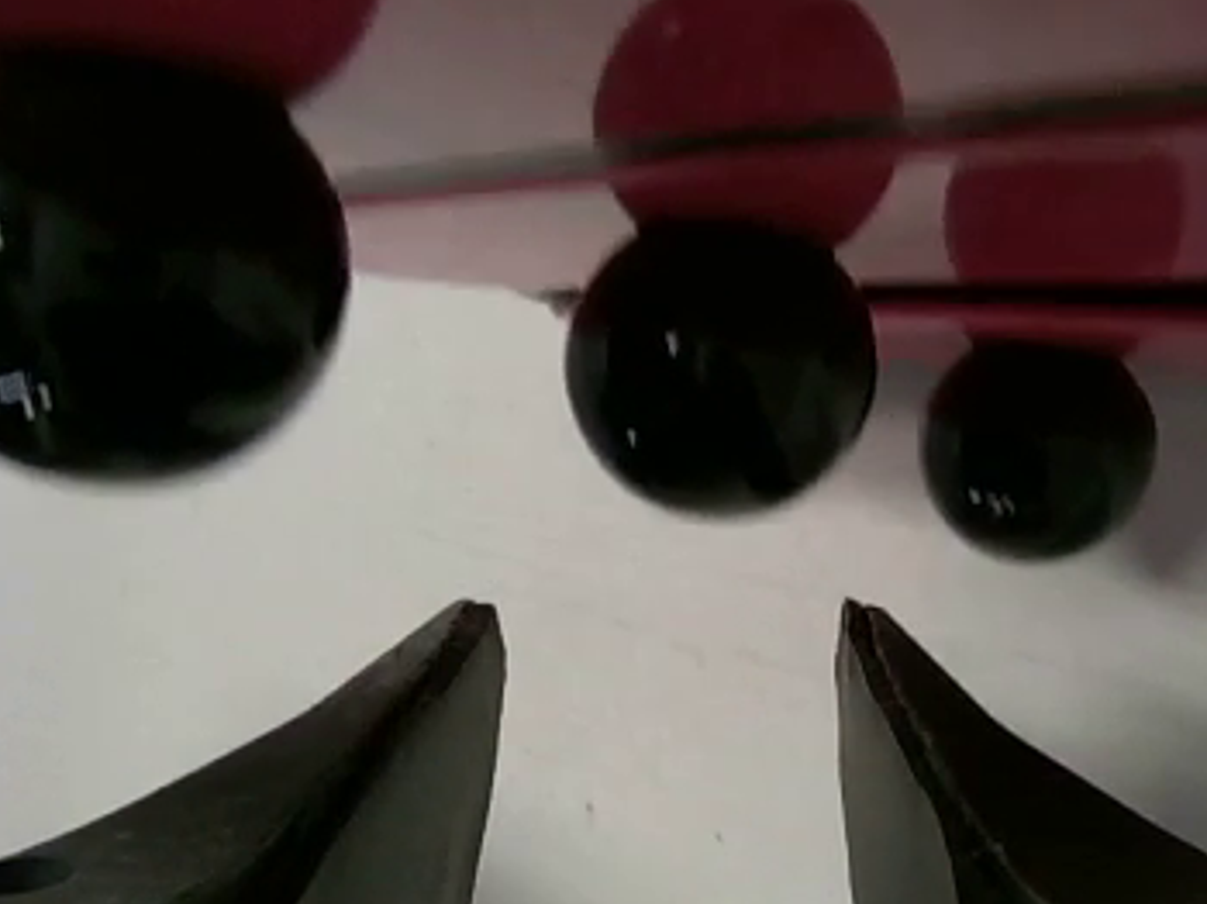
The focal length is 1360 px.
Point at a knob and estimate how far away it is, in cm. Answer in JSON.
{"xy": [108, 243], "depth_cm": 8.3}
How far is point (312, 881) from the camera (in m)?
0.08
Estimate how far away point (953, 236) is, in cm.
12.1
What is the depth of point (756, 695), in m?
0.26
